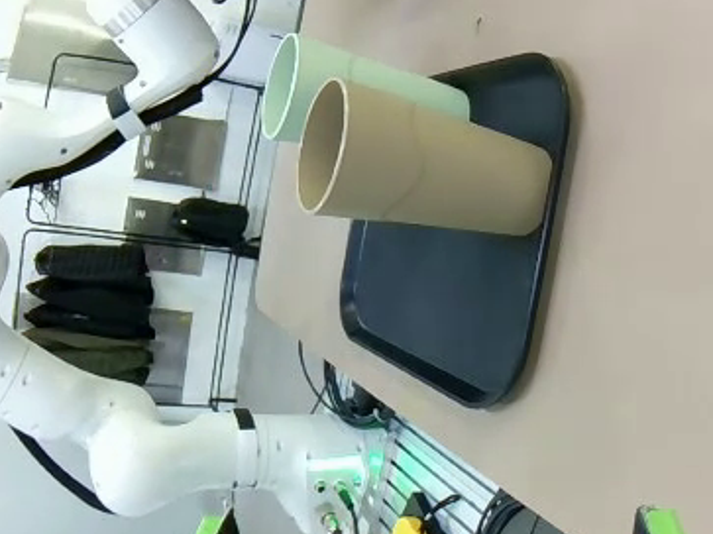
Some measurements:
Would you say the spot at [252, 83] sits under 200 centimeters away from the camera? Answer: no
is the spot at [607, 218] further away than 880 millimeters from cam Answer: no
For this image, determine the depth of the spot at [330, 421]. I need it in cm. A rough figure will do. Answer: 101 centimeters
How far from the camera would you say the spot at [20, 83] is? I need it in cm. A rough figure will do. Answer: 380 centimeters
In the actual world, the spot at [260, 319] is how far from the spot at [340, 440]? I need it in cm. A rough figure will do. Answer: 331 centimeters
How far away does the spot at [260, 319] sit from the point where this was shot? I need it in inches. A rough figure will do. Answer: 167 inches
